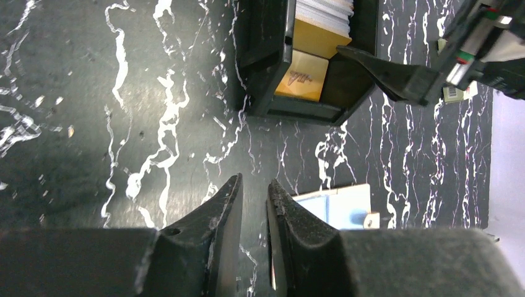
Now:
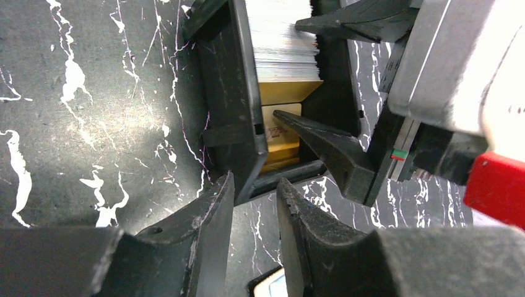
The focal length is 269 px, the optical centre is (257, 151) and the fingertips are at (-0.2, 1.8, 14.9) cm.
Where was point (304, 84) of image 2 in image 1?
[334, 37]
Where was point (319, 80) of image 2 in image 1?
[348, 37]
